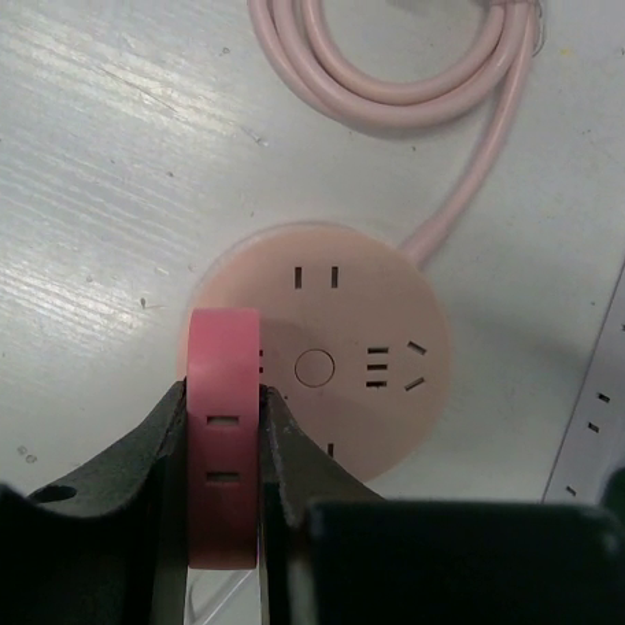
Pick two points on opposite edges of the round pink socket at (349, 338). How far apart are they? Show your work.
Real span ≈ 9.7 cm
Endpoints: (253, 236), (433, 426)
Span in pixels = √((433 - 253)² + (426 - 236)²) = 262 px
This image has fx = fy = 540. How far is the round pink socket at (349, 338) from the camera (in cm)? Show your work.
Distance from the camera = focal length · real span / span in pixels = 540 · 9.7 / 262 = 20.0 cm
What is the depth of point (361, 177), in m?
0.21
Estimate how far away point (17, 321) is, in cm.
21.4
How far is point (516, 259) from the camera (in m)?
0.22
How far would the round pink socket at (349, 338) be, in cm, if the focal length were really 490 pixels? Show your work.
Distance from the camera = focal length · real span / span in pixels = 490 · 9.7 / 262 = 18.1 cm
